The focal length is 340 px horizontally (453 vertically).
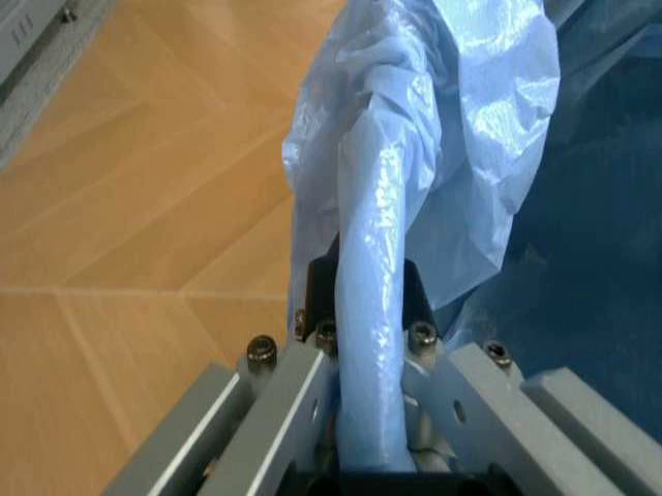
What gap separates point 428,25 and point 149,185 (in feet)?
2.198

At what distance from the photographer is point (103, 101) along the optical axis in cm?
77.9

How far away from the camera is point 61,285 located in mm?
541

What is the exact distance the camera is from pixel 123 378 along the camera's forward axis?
47.5cm

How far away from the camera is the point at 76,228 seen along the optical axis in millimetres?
597

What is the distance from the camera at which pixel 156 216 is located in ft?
2.041

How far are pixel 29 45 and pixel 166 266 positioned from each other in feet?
2.069

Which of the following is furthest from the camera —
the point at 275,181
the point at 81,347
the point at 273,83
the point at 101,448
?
the point at 273,83

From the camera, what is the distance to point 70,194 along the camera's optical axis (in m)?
0.636

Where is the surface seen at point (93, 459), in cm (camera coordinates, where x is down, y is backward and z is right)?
(20.1, -42.3, -29.8)

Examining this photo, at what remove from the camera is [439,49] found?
0.377ft

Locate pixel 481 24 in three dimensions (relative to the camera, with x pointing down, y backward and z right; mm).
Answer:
(-60, -116, 55)

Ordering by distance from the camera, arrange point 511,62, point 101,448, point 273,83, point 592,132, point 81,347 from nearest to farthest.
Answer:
point 511,62
point 592,132
point 101,448
point 81,347
point 273,83

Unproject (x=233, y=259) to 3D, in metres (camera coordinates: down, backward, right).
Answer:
(0.012, -0.586, -0.164)

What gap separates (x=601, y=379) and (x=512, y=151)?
15.2 cm

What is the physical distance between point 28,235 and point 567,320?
78.1 cm

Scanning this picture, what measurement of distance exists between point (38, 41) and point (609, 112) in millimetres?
1201

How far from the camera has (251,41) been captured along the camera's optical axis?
3.082 feet

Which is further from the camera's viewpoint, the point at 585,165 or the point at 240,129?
the point at 240,129

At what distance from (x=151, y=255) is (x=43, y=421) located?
226mm

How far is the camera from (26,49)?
78.9 centimetres

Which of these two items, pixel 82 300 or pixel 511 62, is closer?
pixel 511 62

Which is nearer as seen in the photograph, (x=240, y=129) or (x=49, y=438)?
(x=49, y=438)
